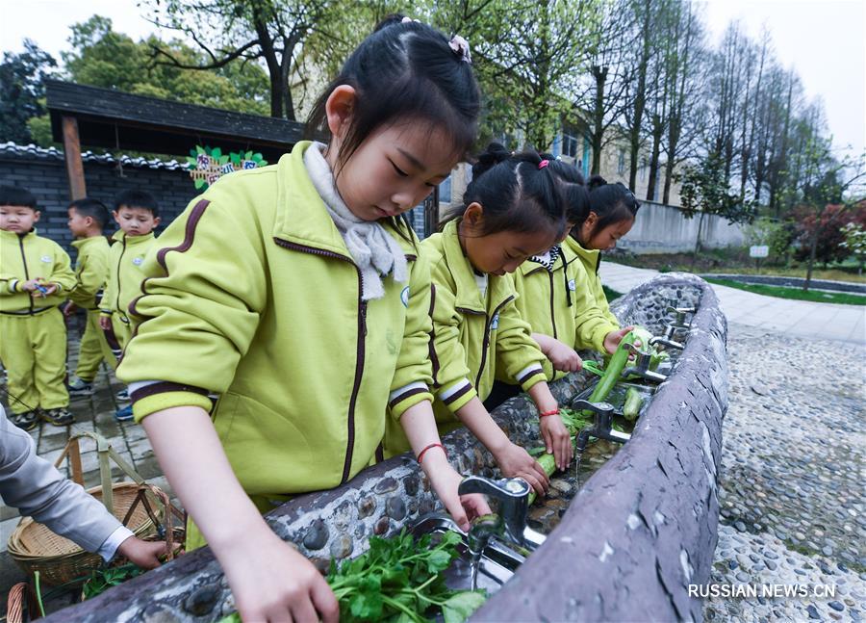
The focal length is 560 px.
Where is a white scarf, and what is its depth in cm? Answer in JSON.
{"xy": [358, 231], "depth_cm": 80.4}
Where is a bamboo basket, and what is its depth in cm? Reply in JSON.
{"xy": [112, 496], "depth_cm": 136.5}
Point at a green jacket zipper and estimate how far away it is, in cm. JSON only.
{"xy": [360, 346], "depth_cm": 79.8}
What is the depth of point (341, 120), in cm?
79.6
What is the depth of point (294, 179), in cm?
76.0
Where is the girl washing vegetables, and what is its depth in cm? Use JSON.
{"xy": [489, 307], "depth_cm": 127.8}
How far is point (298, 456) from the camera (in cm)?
80.4
